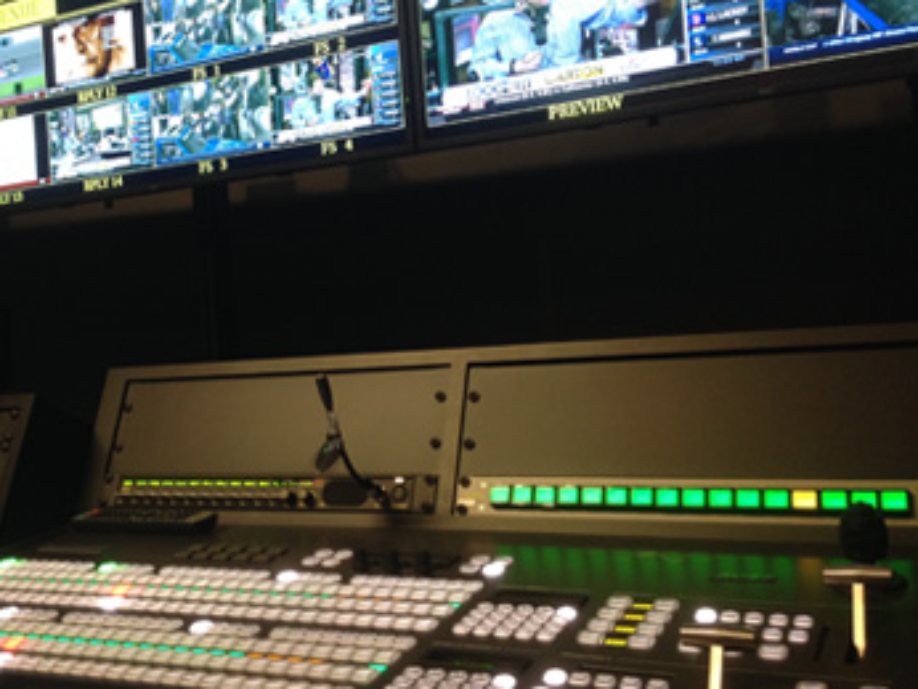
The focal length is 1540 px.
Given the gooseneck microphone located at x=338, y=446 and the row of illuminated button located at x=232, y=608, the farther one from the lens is the gooseneck microphone.
